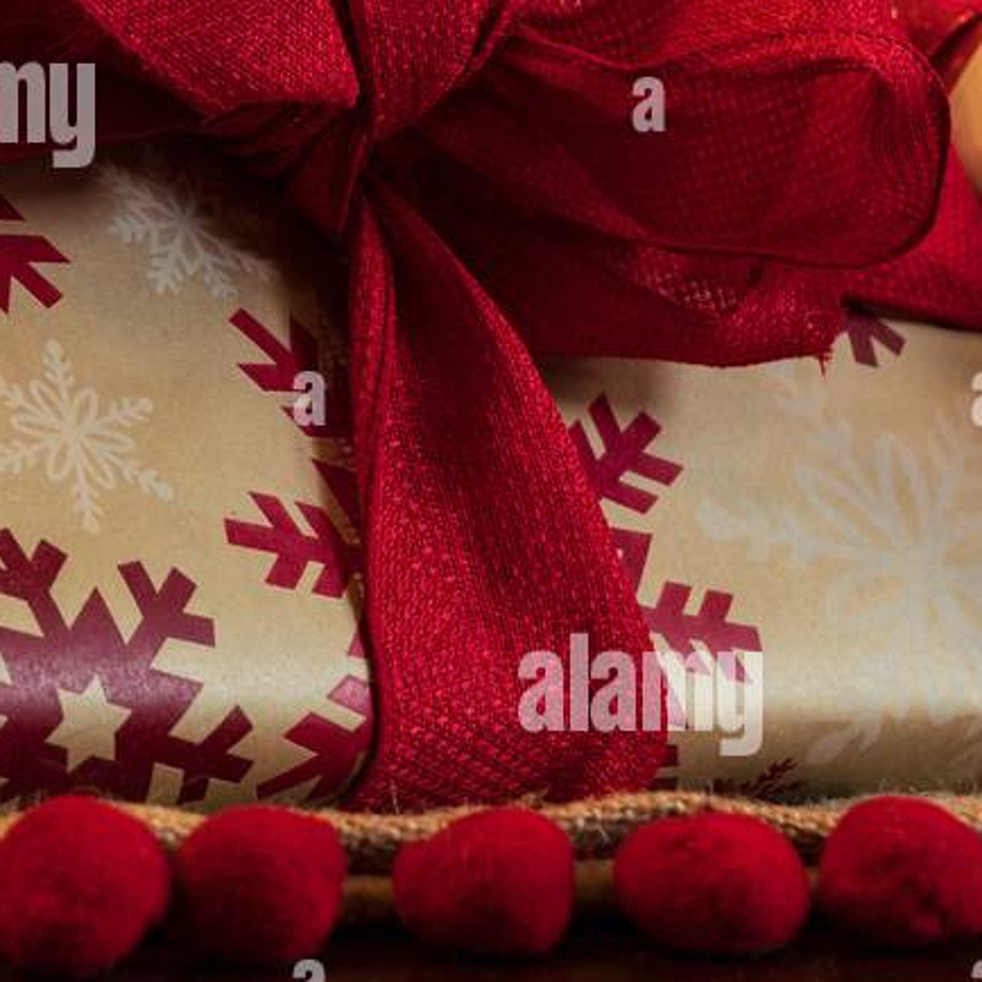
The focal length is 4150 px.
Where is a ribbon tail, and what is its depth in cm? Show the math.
Position in the image: (474, 544)
Edge pixels: (392, 191), (528, 793)
Apparent size = √((528 − 392)² + (793 − 191)²) = 617 px
Actual size ≈ 10.2 cm
Depth = focal length × actual size ÷ apparent size = 4150 × 10.2 ÷ 617 = 68.6 cm
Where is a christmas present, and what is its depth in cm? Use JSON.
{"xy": [118, 333], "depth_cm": 69.1}
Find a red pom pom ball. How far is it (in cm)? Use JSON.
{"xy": [71, 888], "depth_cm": 59.8}
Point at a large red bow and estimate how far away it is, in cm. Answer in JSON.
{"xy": [200, 12], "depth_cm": 67.0}
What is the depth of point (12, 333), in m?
0.68
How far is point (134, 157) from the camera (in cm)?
71.2
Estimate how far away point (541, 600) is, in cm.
69.0
